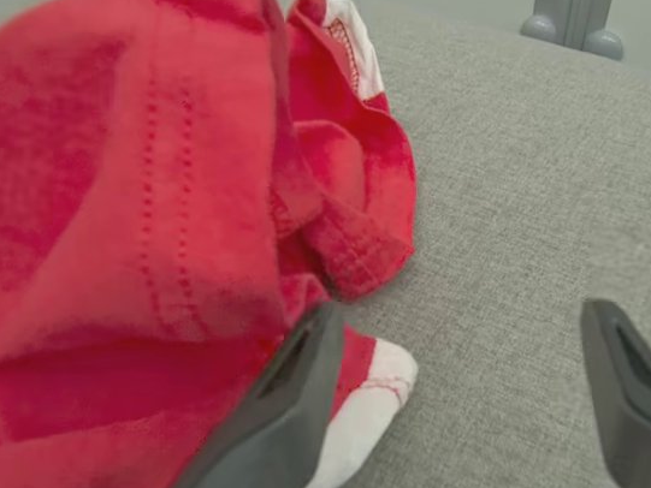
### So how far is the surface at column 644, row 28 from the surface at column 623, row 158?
~41.0 cm

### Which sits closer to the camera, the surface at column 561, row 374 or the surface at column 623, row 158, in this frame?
the surface at column 561, row 374

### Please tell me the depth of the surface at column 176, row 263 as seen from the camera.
~9.6 cm

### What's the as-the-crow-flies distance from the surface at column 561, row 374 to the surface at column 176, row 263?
~10.7 cm

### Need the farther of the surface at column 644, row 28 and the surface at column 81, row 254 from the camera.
the surface at column 644, row 28

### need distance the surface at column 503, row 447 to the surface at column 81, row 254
~10.3 cm

